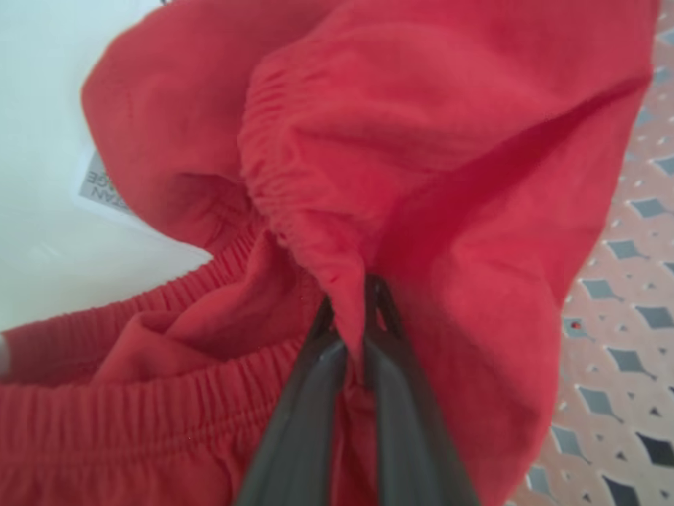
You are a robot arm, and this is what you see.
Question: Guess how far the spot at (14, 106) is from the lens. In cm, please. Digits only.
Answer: 12.1

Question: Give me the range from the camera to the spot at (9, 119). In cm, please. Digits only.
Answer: 12.2

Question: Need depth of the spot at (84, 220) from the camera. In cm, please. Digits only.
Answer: 13.1

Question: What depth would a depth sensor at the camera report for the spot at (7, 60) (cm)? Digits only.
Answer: 11.7

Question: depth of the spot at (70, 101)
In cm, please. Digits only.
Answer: 12.5

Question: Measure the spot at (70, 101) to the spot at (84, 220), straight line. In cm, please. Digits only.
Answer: 4.1

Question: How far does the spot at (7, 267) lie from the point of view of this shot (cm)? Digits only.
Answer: 13.2

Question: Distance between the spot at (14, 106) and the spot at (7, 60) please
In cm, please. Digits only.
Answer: 1.4

